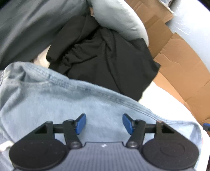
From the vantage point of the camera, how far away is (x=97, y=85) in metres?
0.184

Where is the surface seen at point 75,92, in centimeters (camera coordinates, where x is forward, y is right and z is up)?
(17.0, -5.2, 0.0)

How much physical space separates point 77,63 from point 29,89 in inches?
4.67

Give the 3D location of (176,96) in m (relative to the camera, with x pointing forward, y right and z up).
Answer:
(0.370, 0.340, -0.017)

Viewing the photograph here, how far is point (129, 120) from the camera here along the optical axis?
10.9 cm

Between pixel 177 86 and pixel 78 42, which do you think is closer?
pixel 78 42

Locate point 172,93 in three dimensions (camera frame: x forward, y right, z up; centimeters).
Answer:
(36.7, 31.0, -0.4)

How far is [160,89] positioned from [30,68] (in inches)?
14.69

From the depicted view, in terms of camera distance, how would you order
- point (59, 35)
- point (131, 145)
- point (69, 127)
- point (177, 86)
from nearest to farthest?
point (131, 145)
point (69, 127)
point (59, 35)
point (177, 86)

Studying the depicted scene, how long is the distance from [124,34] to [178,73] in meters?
0.389

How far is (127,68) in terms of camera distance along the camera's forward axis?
0.661 feet

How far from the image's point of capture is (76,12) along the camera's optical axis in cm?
18.0

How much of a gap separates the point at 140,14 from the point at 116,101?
41.7 cm

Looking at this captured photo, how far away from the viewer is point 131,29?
0.612 feet

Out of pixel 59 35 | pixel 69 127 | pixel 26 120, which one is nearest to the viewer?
pixel 69 127

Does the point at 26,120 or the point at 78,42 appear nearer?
the point at 26,120

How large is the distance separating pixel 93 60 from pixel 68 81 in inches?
2.58

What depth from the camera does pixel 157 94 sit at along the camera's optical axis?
0.282m

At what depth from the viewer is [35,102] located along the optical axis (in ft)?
0.506

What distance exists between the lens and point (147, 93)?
0.266 m

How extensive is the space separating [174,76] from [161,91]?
21.7 cm

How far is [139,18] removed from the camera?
332 millimetres
